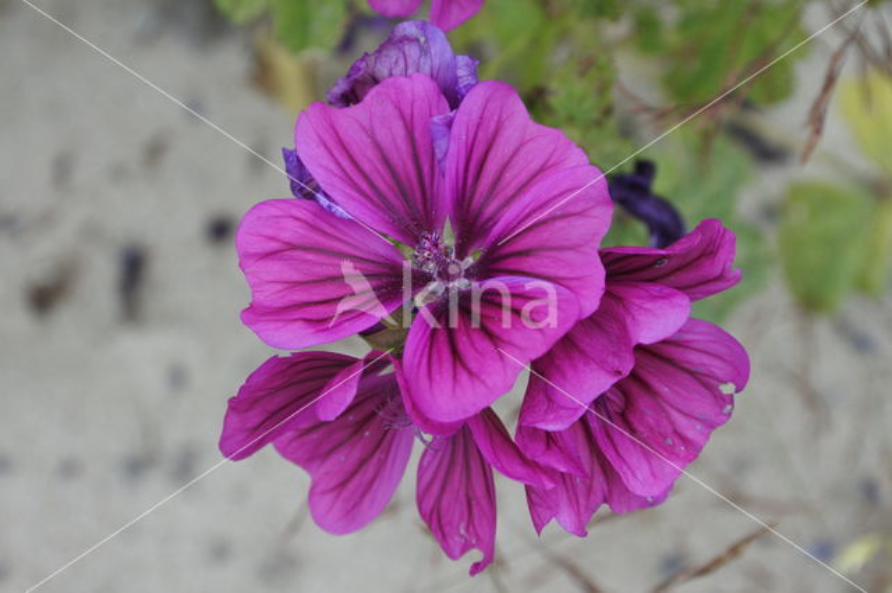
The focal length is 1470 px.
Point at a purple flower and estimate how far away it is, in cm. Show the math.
Position in the image: (443, 266)
Edge pixels: (237, 244), (600, 238)
Size in the image = sqrt((600 - 237)^2 + (244 - 238)^2) = 363 px
Actual size: about 5.0 cm
Depth = focal length * actual size / size in the image = 1470 * 5.0 / 363 = 20.2 cm
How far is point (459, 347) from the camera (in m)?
0.195
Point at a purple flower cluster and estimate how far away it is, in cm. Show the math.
Position in the image: (471, 313)
Edge pixels: (287, 155), (672, 480)
Size in the image = sqrt((672 - 287)^2 + (480 - 155)^2) = 504 px
Actual size: about 7.1 cm
Depth = focal length * actual size / size in the image = 1470 * 7.1 / 504 = 20.7 cm
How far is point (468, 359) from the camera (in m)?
0.193
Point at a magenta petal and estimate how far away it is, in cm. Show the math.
Position in the image: (481, 344)
Edge pixels: (406, 396), (563, 288)
Size in the image = sqrt((563 - 406)^2 + (396 - 288)^2) = 191 px
Actual size: about 2.5 cm
Depth = focal length * actual size / size in the image = 1470 * 2.5 / 191 = 19.2 cm
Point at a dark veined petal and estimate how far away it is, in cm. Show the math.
Position in the image: (524, 196)
Edge pixels: (466, 99), (594, 308)
Size in the image = sqrt((594 - 466)^2 + (308 - 99)^2) = 245 px
Actual size: about 3.4 cm
Depth = focal length * actual size / size in the image = 1470 * 3.4 / 245 = 20.4 cm
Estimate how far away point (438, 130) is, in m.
0.206
